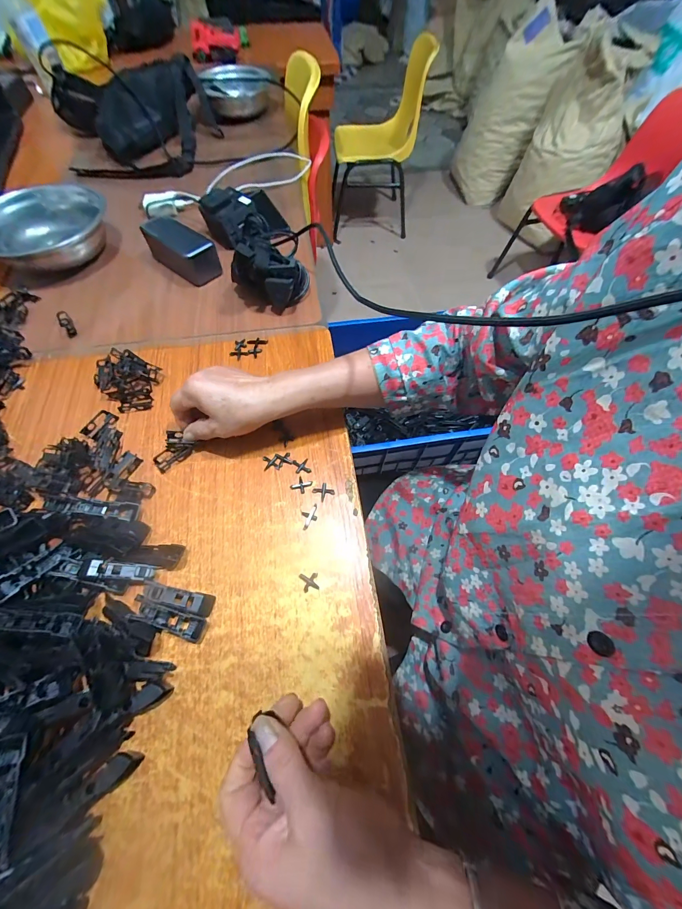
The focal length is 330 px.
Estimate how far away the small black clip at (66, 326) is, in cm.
47.1
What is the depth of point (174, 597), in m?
0.295
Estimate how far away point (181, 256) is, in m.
0.511
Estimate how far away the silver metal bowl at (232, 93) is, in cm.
84.9
